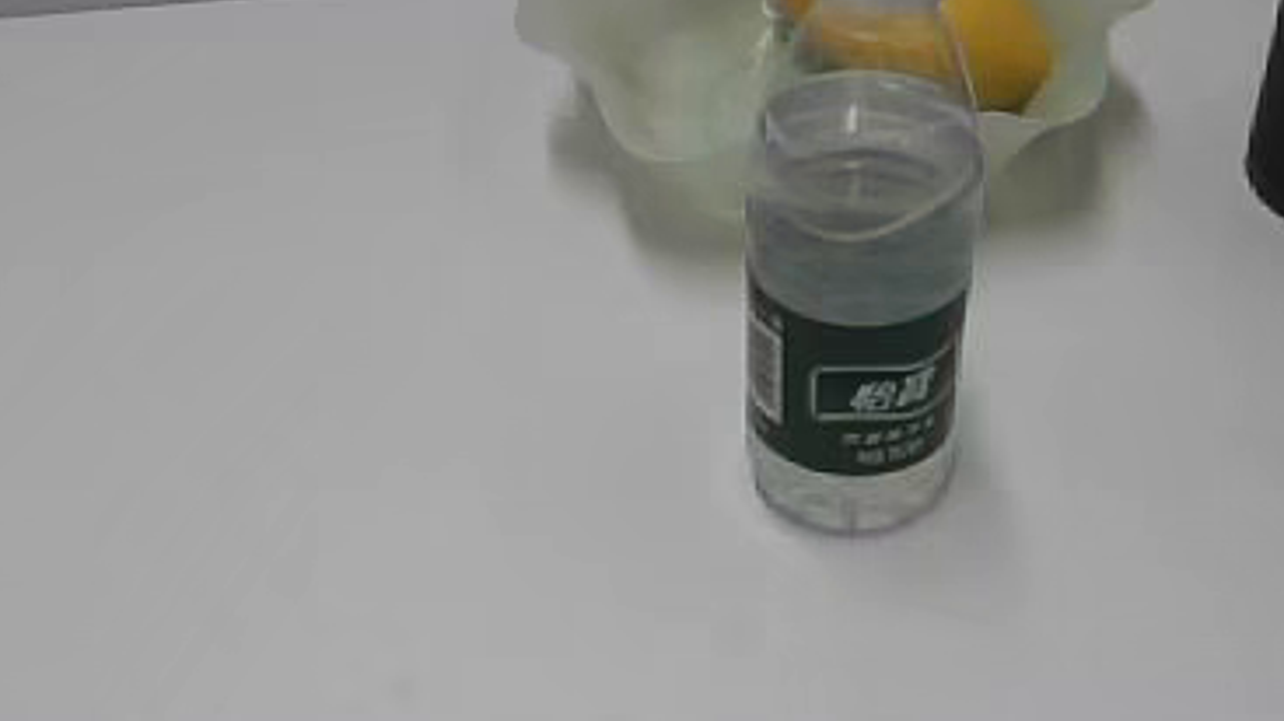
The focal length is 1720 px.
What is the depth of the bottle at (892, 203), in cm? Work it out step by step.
Actual size ≈ 5.5 cm
Opposite edges: (751, 188), (977, 212)
Apparent size = sqrt((977 - 751)^2 + (212 - 188)^2) = 227 px
Depth = focal length * actual size / apparent size = 1720 * 5.5 / 227 = 41.7 cm
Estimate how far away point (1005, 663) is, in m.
0.450
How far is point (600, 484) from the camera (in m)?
0.493
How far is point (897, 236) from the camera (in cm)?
41.0
